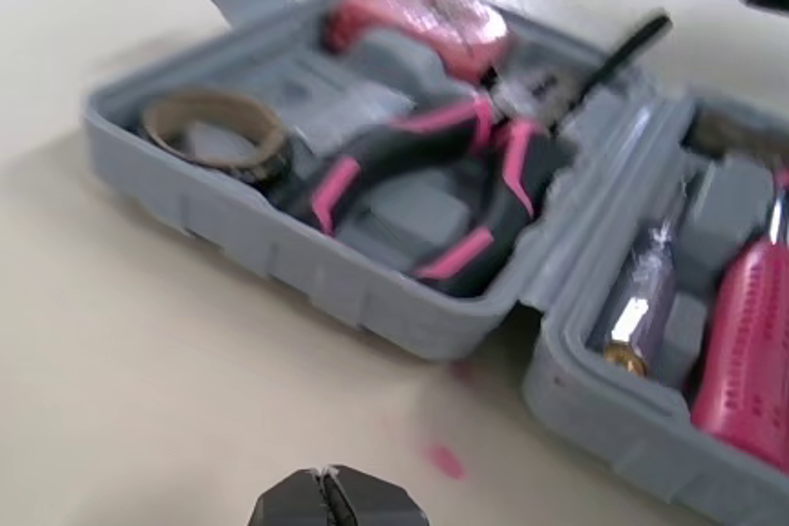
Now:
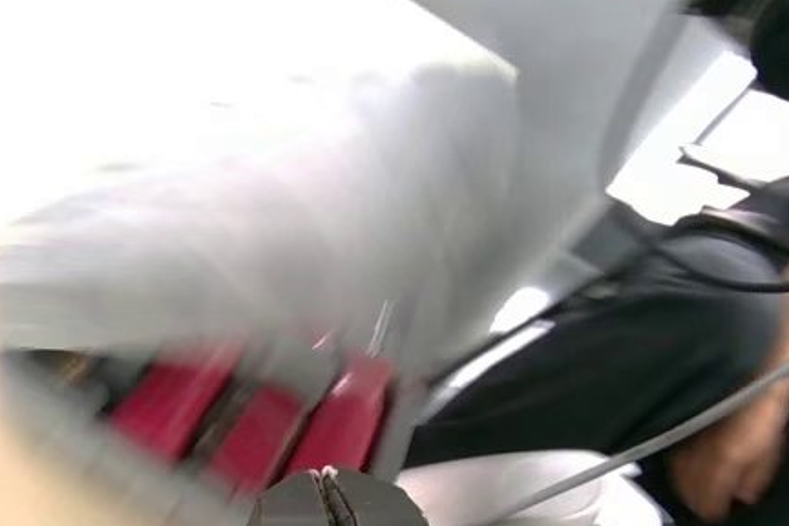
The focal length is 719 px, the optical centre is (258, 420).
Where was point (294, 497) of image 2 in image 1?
on the gripper
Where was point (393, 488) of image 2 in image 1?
on the gripper
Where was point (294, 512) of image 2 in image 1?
on the gripper
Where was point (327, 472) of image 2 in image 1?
on the gripper
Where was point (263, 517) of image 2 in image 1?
on the gripper
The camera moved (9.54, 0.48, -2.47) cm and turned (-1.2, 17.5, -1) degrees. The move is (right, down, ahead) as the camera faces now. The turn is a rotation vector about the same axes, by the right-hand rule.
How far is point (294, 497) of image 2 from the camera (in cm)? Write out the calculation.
Match in image 1: it moves with the camera, so can't triangulate
Estimated depth ≈ 8.5 cm
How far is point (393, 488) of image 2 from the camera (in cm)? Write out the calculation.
Match in image 1: it moves with the camera, so can't triangulate
Estimated depth ≈ 8.9 cm
